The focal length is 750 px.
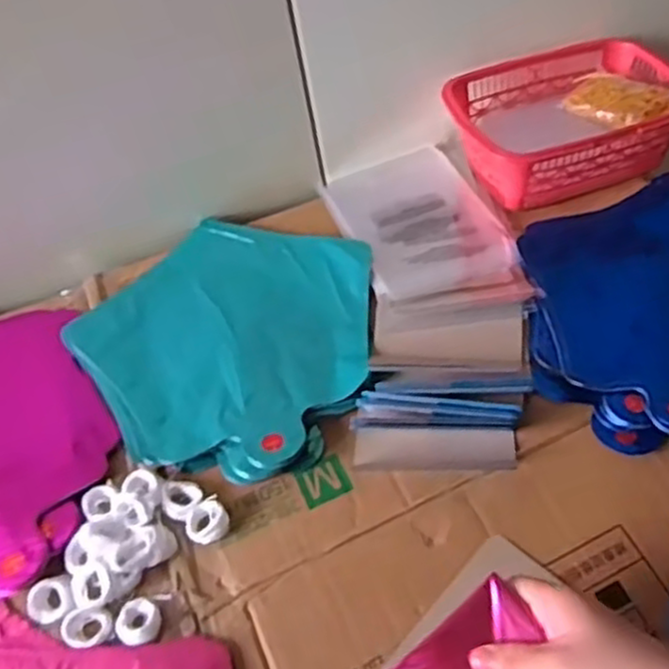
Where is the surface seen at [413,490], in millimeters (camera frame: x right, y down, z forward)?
(57, 109, 519)

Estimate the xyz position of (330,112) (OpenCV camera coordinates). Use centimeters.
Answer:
(0.0, -22.8, 78.6)

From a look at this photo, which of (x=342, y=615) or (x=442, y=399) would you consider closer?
(x=342, y=615)

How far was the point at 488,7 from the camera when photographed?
75.7cm

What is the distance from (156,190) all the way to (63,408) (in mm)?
215

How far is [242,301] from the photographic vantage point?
64.7 cm

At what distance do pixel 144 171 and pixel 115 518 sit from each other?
1.036 ft

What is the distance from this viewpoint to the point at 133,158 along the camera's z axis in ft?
2.263

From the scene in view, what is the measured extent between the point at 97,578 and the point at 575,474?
0.324 m

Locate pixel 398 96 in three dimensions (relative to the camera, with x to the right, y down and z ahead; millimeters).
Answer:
(70, -249, 792)

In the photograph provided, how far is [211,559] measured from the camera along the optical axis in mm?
513

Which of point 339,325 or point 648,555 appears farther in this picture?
point 339,325

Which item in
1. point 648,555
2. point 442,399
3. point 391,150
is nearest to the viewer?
point 648,555

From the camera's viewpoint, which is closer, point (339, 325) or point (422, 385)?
point (422, 385)

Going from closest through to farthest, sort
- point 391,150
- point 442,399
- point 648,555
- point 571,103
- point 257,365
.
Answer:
point 648,555 < point 442,399 < point 257,365 < point 571,103 < point 391,150

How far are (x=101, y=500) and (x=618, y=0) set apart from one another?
0.671m

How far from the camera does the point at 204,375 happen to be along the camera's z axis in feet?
1.956

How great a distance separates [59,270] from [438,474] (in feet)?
1.236

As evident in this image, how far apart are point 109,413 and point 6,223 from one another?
0.185 metres

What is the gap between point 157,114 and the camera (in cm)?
69.1

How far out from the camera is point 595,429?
1.736ft

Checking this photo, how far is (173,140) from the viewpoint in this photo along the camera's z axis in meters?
0.701

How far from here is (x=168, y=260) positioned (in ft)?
2.322
